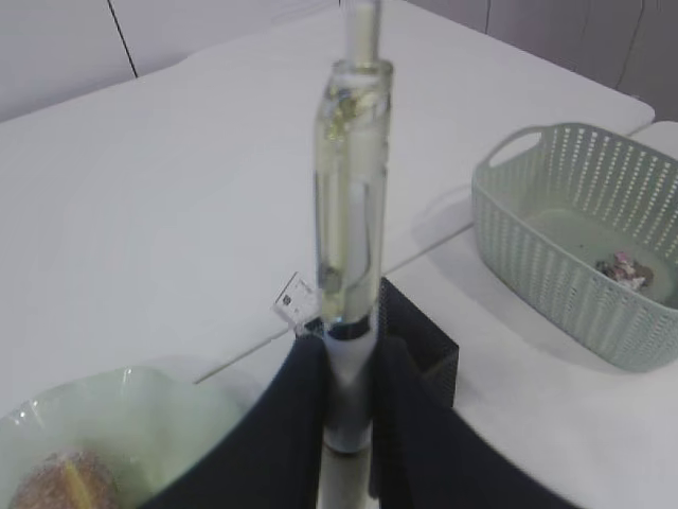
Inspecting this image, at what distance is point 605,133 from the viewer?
0.48m

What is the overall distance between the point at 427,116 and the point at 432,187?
14.8 cm

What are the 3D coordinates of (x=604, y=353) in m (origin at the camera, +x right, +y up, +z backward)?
(0.201, -0.088, -0.400)

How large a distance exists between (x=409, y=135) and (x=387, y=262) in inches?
8.68

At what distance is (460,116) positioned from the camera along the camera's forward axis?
0.68 meters

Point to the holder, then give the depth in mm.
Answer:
[418,345], 334 mm

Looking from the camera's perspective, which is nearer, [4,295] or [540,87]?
[4,295]

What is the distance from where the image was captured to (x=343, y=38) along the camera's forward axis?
0.88 meters

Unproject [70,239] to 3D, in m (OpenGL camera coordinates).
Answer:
(-0.289, -0.002, -0.564)

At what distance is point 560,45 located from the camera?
141.2 centimetres

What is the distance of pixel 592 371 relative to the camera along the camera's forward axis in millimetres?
400

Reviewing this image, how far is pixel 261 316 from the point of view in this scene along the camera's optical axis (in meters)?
0.47

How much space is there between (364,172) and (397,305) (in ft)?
0.84

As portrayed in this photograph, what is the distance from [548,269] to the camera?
394 millimetres

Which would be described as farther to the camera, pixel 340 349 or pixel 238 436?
pixel 340 349

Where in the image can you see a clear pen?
[351,211]

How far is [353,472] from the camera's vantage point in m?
0.12

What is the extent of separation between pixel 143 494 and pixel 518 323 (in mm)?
311

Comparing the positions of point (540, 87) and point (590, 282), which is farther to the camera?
point (540, 87)
